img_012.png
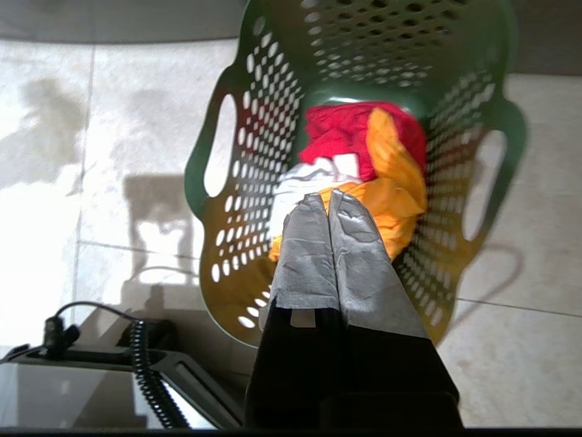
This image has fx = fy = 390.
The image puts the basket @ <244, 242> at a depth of 0.52 m.
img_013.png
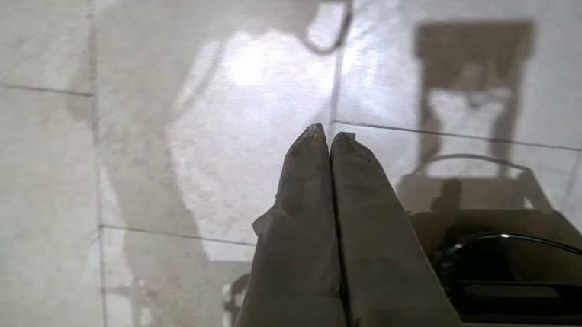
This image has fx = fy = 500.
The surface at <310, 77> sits 0.66 m from the camera.
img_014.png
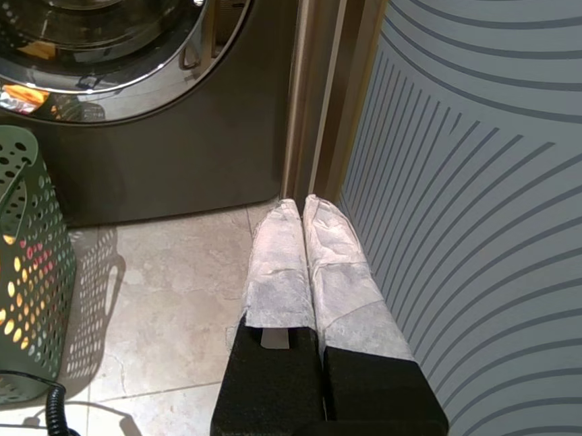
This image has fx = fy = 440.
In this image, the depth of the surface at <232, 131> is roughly 0.82 m.
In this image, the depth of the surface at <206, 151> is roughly 0.84 m.
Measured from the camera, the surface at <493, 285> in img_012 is 0.65 m away.
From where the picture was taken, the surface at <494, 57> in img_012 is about 0.39 m away.
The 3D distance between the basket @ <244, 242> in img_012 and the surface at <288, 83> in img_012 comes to 0.24 m.
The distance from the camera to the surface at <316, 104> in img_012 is 0.67 m.
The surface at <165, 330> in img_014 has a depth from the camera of 0.81 m.
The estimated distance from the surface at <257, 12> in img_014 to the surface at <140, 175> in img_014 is 0.38 m.
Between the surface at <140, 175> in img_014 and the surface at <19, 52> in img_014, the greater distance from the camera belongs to the surface at <140, 175> in img_014.
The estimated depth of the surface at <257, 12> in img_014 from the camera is 0.67 m.
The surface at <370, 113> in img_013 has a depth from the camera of 0.67 m.
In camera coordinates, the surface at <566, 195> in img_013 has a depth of 0.68 m.
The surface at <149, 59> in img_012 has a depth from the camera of 0.74 m.
